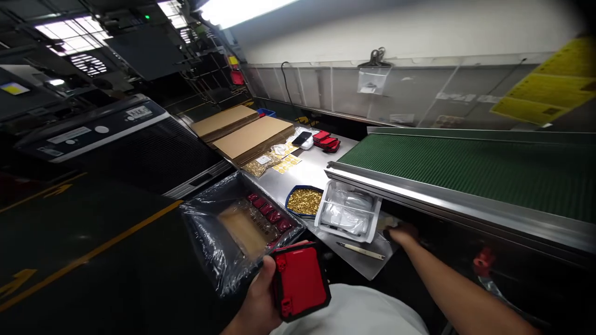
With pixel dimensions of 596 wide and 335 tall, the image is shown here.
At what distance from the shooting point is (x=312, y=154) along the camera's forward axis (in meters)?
0.941

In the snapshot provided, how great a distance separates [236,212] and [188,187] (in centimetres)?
65.1

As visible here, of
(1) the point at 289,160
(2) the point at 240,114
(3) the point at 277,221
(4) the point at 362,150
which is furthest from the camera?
(2) the point at 240,114

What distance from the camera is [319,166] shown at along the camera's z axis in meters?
0.913

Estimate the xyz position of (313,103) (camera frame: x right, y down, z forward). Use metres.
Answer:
(0.112, -0.535, 0.915)

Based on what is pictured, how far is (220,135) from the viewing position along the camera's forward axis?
1088mm

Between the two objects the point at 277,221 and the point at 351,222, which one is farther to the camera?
the point at 277,221

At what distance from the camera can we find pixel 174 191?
119.7cm

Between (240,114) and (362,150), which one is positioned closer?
(362,150)

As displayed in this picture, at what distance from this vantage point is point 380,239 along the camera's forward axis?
1.765ft

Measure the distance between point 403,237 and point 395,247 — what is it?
0.139 metres

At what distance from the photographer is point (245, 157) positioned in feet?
2.957

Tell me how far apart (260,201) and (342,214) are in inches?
20.27

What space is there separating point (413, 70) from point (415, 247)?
70.1 centimetres

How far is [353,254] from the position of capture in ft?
1.718

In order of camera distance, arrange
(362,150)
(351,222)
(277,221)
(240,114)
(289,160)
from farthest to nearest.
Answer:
(240,114) → (289,160) → (277,221) → (362,150) → (351,222)

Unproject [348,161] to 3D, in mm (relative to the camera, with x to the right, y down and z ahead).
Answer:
(226, -35, 619)

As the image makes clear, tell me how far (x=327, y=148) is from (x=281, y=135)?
336 mm

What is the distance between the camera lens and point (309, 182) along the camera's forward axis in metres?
0.862

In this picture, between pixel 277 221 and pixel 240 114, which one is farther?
pixel 240 114

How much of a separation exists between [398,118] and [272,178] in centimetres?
73.8

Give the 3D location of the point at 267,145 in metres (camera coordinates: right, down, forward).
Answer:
(-0.184, -0.187, 0.942)

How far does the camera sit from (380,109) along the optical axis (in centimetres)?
67.8
